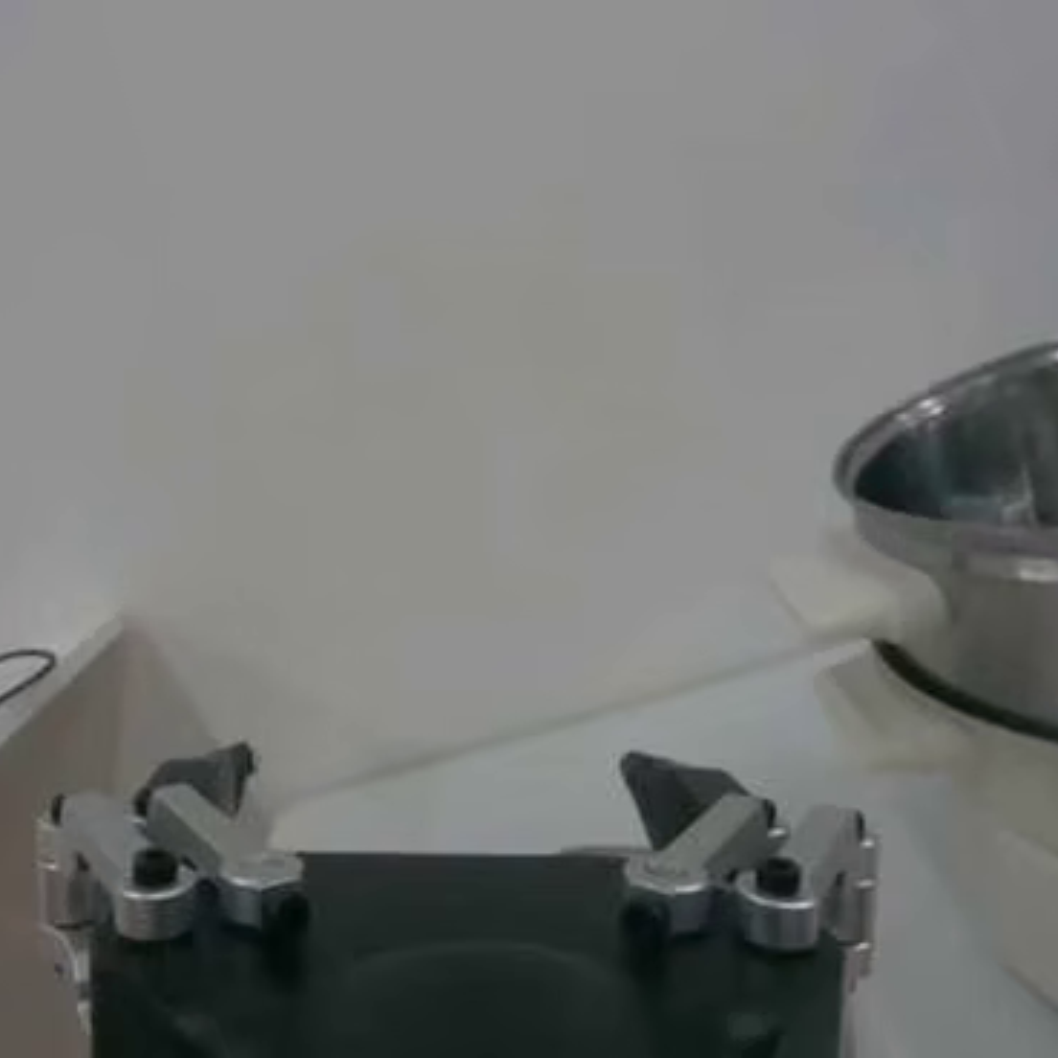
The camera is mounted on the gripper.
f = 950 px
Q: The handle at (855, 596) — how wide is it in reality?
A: Roughly 4.3 cm
